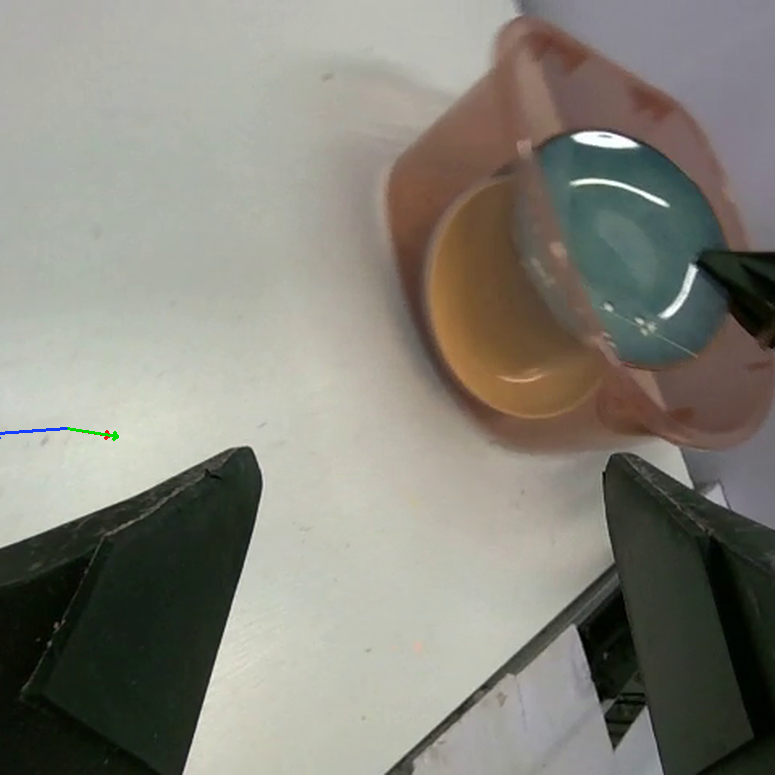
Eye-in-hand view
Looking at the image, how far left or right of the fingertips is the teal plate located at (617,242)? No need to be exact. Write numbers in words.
right by one hundred thirty-five millimetres
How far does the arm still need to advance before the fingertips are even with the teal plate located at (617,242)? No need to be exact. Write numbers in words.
three hundred thirty millimetres
